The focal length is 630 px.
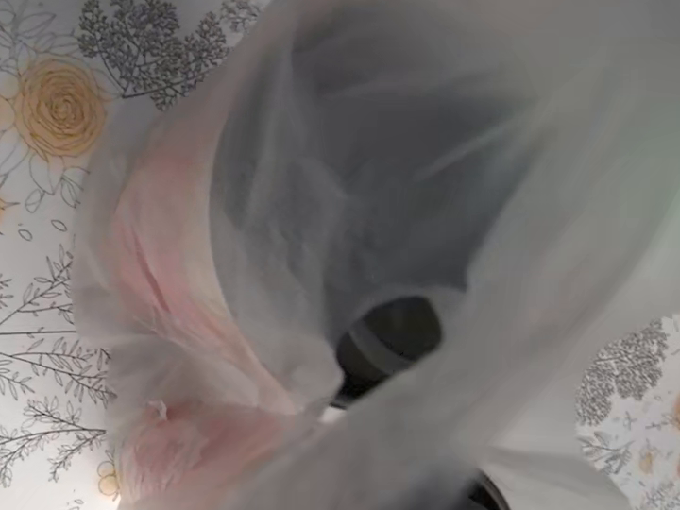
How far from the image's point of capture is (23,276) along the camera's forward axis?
26.0 cm

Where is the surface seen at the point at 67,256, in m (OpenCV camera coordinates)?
(-0.122, -0.001, 0.272)

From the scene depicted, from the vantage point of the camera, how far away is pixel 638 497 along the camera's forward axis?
1.636ft

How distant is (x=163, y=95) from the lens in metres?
0.300

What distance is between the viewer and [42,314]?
26.4 centimetres

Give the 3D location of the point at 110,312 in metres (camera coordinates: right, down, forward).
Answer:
(-0.104, 0.024, 0.276)

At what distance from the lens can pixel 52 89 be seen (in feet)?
0.885

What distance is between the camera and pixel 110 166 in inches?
11.23

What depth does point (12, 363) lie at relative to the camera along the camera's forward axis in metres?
0.256

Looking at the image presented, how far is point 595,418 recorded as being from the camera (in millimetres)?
470

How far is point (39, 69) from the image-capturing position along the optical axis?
0.875 ft
